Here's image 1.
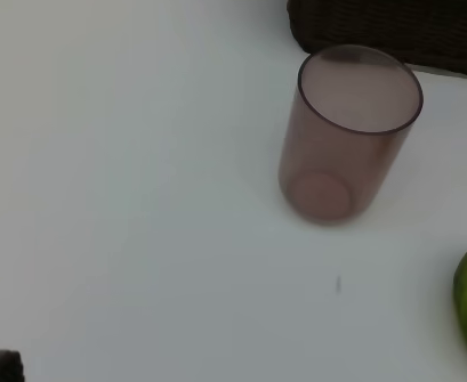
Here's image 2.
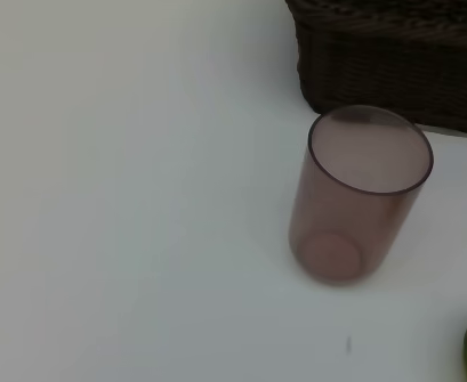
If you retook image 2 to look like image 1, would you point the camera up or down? down
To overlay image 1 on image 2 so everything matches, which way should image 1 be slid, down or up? down
